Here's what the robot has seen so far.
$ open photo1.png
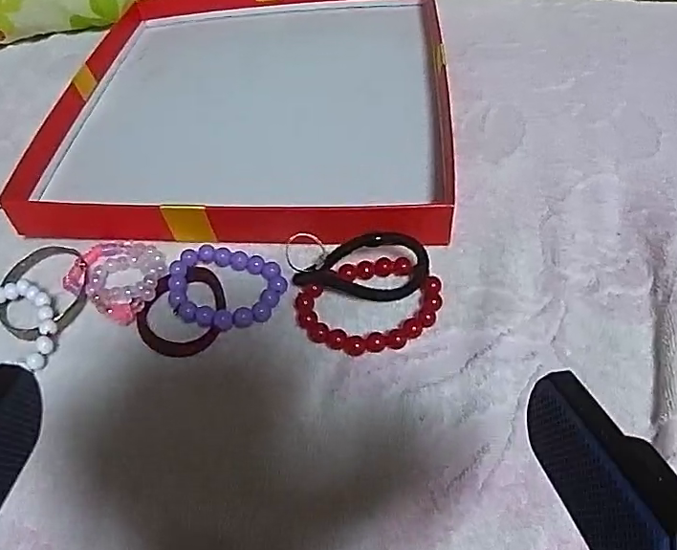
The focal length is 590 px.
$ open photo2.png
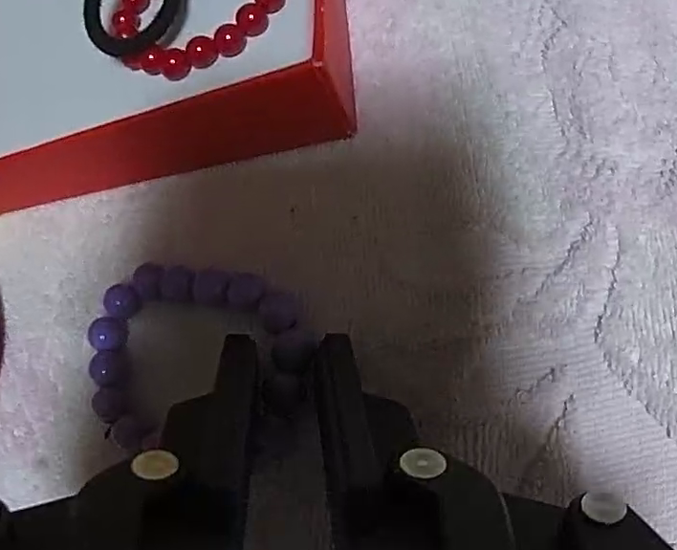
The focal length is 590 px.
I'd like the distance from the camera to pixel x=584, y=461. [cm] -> Pixel x=584, y=461 sits about 10.9 cm away.
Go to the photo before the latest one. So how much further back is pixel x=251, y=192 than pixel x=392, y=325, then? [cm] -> 5.8 cm more distance.
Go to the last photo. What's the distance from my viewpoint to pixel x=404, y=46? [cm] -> About 15.5 cm.
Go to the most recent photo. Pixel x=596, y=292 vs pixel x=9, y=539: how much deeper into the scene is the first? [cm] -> It's 5.3 cm farther away.
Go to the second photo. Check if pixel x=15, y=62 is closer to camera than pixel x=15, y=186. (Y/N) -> N.
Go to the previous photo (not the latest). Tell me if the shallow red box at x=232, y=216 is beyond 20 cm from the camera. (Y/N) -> Y.
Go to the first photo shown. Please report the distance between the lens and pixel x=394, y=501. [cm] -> 23.2 cm, roughly.
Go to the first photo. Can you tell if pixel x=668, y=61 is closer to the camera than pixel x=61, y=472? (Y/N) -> N.
